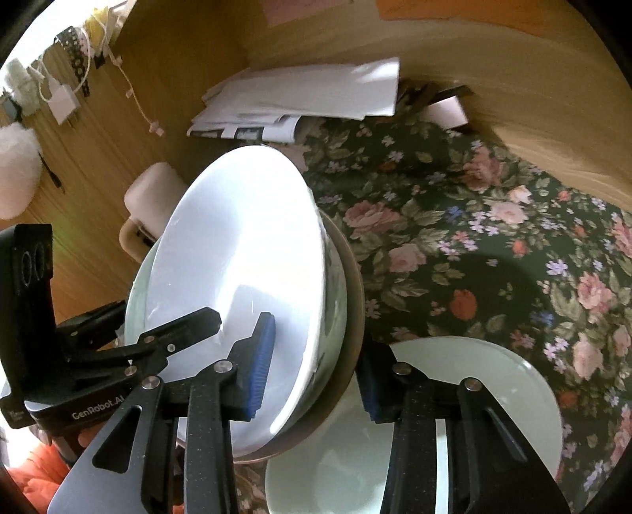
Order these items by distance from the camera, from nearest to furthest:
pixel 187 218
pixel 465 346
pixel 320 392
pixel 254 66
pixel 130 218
pixel 320 392, pixel 465 346, pixel 187 218, pixel 130 218, pixel 254 66

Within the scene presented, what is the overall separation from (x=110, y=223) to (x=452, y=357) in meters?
0.413

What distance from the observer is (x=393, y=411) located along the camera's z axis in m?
0.063

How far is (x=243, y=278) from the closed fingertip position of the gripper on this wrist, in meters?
0.056

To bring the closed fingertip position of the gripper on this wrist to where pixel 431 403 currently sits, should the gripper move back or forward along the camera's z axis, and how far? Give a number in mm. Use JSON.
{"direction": "back", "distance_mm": 71}

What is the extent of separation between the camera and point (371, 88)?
0.186 meters

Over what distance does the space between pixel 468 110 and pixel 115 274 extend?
1.823 feet

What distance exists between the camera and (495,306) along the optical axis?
0.501 feet

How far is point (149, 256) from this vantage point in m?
0.152

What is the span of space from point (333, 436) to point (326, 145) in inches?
10.61

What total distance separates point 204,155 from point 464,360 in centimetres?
41.5

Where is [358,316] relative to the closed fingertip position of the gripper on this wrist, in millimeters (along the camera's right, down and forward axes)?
(19, -15, -34)

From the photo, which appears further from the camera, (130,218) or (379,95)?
(130,218)

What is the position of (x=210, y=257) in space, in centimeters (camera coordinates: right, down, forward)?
(-6.8, -0.3, 16.0)

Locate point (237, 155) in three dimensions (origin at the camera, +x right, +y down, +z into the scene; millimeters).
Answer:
(-39, -58, 121)

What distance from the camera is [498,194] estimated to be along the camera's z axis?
0.215 metres

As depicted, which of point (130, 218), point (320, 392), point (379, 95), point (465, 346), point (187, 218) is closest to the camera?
point (320, 392)

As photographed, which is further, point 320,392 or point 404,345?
point 404,345

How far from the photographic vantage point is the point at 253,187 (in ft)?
0.430

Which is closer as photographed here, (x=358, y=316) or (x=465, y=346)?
(x=358, y=316)

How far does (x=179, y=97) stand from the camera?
271mm

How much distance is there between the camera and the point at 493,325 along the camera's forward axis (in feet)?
0.474

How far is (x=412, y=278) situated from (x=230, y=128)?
0.256m

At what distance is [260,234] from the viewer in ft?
0.471

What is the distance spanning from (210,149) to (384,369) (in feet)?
1.294

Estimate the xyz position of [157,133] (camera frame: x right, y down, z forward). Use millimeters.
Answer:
(-220, -186, 266)

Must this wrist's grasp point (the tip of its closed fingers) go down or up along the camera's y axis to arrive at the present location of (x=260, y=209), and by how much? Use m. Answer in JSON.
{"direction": "up", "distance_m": 0.067}
